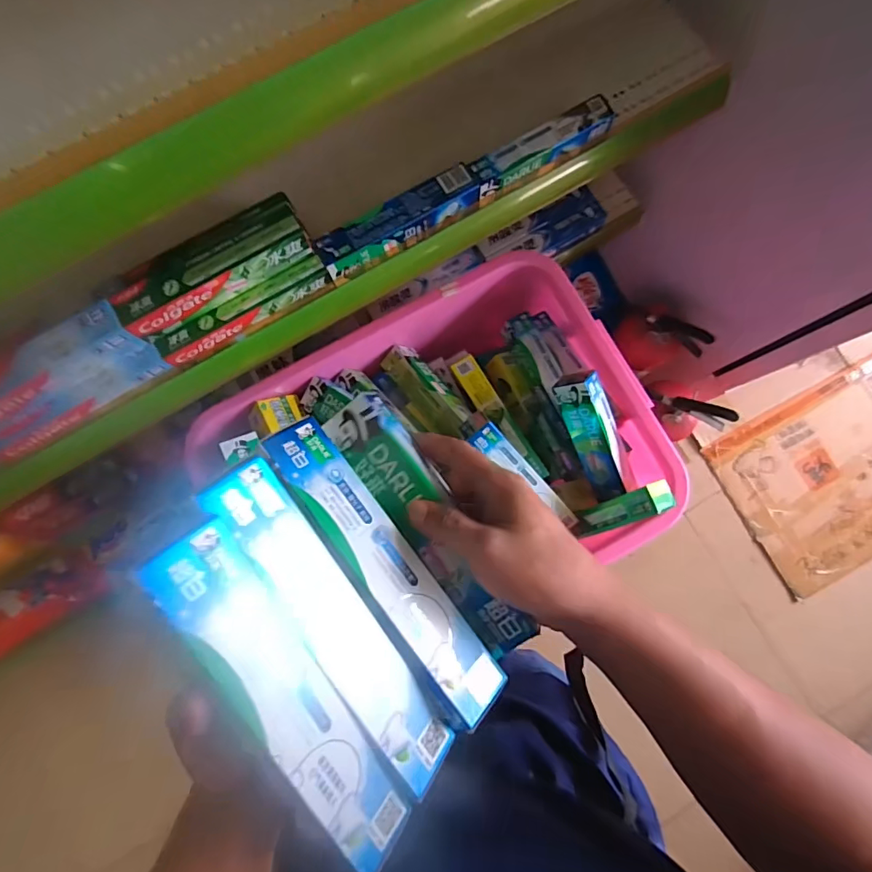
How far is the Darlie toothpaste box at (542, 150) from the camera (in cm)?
57.8
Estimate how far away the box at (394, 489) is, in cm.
31.1
